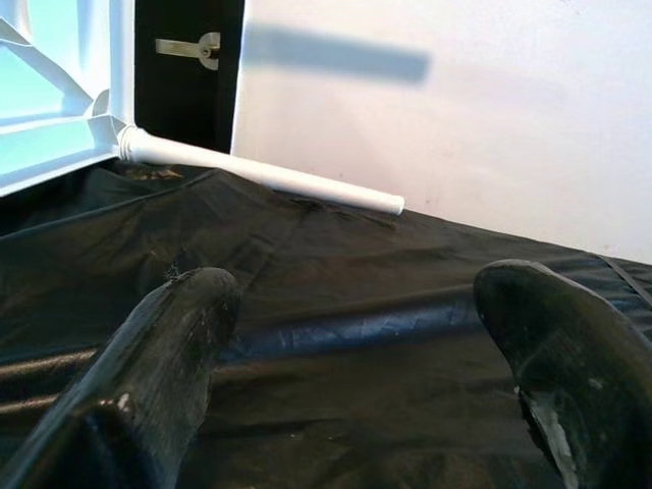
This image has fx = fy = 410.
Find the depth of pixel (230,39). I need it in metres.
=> 0.644
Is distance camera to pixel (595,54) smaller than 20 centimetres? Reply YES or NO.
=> NO.
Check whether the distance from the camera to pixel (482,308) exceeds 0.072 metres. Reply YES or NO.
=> YES.
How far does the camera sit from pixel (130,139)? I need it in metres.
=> 0.531
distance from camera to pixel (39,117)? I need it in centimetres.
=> 38.8
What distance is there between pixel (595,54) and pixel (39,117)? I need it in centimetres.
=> 69.1
